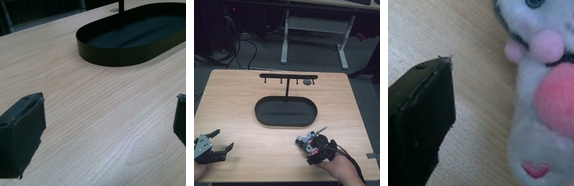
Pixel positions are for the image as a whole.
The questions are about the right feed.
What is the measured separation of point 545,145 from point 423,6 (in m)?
0.083

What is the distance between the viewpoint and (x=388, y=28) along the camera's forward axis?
139 mm

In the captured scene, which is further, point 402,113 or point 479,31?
point 479,31

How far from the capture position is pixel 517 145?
9.6cm

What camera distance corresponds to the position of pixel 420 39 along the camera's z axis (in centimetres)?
13.8

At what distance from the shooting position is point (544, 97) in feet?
0.285

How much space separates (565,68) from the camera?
8.7 centimetres

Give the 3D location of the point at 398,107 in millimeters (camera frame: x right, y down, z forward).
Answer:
(-18, 3, 72)

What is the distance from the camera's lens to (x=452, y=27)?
13.5cm

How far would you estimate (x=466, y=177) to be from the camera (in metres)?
0.144

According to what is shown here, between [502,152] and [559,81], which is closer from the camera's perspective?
[559,81]

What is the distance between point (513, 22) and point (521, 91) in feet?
0.073

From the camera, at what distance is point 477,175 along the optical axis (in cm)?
14.3

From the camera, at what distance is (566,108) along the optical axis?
0.274 feet

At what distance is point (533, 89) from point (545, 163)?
0.074 ft

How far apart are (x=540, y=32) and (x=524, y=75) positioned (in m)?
0.015

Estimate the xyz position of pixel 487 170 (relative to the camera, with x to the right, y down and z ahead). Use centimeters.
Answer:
(0.4, 3.5, 14.2)

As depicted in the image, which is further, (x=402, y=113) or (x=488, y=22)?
(x=488, y=22)

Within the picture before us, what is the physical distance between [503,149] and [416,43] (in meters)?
0.061

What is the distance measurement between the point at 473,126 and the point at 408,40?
0.047 m

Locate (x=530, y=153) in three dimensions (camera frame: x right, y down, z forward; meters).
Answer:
(0.015, 0.018, 0.093)
